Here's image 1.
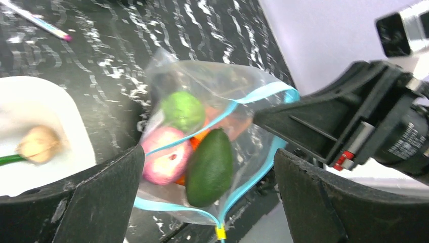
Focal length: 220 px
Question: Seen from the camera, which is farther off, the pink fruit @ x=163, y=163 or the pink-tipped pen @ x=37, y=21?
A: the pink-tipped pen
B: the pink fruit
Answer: A: the pink-tipped pen

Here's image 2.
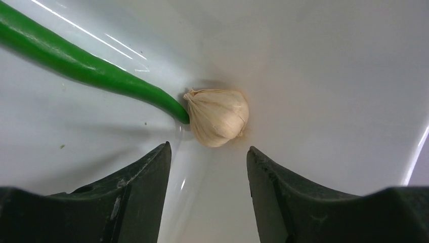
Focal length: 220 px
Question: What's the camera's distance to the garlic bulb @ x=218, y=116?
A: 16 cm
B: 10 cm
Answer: A: 16 cm

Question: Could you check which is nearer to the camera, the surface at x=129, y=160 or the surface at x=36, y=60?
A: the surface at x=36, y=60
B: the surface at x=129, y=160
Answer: A: the surface at x=36, y=60

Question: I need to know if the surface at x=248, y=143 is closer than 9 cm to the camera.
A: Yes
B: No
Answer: B: No

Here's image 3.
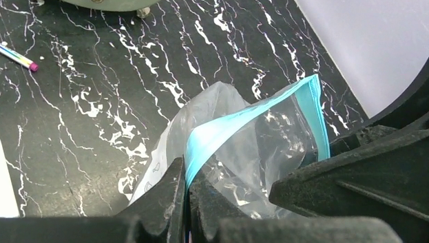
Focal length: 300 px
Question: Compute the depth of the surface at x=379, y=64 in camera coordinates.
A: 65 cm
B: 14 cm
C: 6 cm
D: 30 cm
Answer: A: 65 cm

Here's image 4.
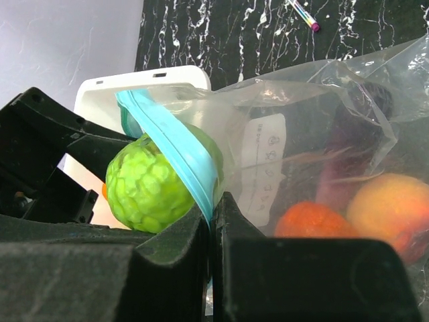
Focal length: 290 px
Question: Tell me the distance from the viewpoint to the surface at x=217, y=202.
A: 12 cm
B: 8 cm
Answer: A: 12 cm

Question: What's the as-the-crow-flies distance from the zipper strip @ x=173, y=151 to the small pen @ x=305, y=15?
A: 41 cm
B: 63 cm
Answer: A: 41 cm

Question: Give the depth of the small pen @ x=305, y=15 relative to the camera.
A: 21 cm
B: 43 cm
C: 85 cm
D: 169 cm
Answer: B: 43 cm

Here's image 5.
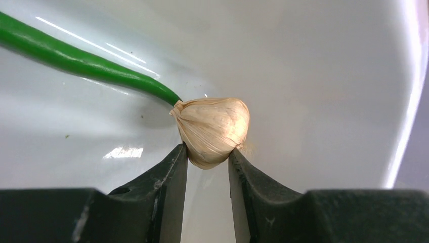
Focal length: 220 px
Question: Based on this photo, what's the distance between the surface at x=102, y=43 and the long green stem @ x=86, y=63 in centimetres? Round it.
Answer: 2 cm

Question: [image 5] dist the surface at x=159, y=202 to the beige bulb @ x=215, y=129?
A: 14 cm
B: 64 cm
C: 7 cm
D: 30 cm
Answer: C: 7 cm

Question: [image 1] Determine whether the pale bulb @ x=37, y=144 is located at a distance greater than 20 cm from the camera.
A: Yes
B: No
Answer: A: Yes

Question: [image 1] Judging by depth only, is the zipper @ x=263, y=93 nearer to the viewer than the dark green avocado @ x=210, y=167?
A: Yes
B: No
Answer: A: Yes

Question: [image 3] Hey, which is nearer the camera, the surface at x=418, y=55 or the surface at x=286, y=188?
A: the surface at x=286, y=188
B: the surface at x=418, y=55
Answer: A: the surface at x=286, y=188

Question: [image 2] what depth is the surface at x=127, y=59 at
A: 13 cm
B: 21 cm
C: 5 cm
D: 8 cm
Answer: A: 13 cm

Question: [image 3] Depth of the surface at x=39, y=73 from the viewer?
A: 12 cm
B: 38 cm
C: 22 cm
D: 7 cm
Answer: B: 38 cm

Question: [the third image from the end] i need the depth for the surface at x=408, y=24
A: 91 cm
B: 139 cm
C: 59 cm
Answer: C: 59 cm

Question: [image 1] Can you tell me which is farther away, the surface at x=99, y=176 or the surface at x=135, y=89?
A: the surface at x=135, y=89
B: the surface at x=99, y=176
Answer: A: the surface at x=135, y=89

